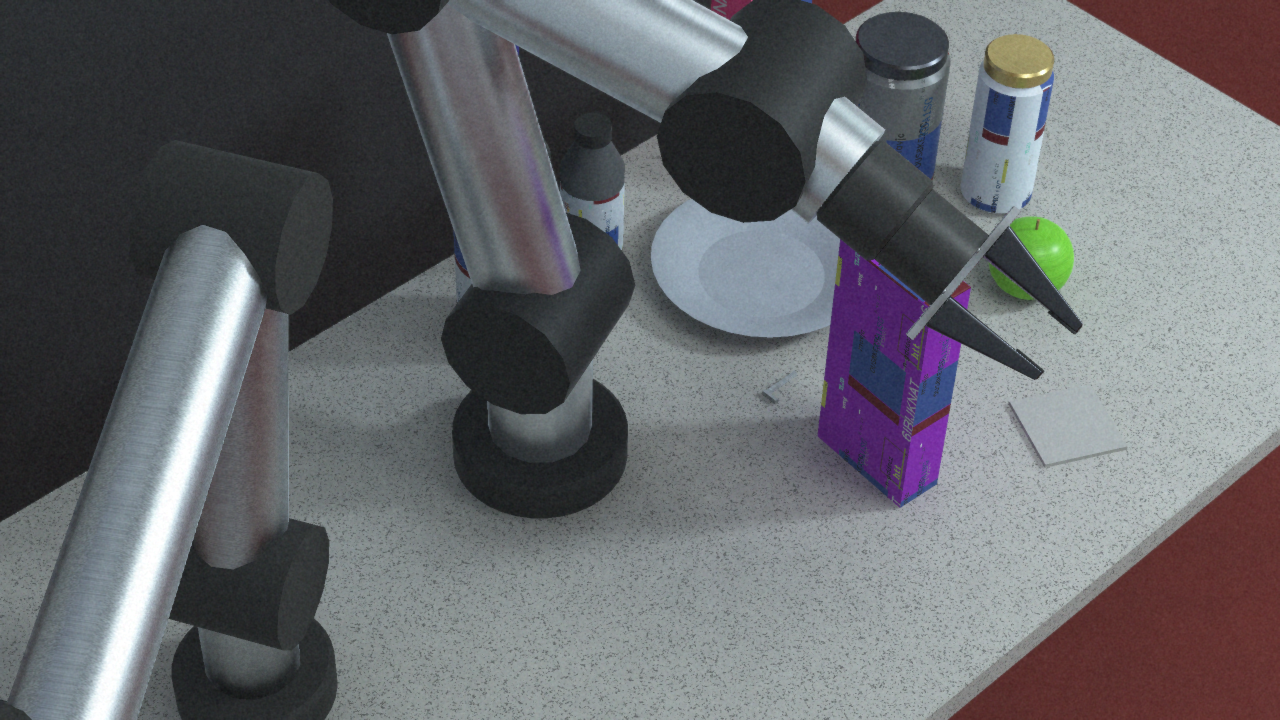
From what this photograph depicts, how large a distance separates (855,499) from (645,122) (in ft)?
3.103

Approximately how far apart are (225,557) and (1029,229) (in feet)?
2.457

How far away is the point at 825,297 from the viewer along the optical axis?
1.944 m

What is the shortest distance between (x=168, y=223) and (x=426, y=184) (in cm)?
106.5

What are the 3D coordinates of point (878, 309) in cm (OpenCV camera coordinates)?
(17.1, -3.6, 169.6)

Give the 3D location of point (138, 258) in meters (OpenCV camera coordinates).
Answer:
(-0.296, -0.060, 1.392)

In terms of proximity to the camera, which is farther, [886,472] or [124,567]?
[886,472]

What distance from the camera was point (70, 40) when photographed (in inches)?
78.20

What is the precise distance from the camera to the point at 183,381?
130.9 centimetres

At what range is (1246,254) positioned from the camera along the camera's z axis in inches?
78.90

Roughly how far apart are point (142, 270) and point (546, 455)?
446 mm

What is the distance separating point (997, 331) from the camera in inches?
76.04

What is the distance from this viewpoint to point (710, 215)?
2002 mm

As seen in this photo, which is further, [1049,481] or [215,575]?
[1049,481]

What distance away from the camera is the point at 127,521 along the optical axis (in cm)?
125.3

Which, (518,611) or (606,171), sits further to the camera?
(606,171)

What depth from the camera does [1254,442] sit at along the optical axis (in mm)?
1852
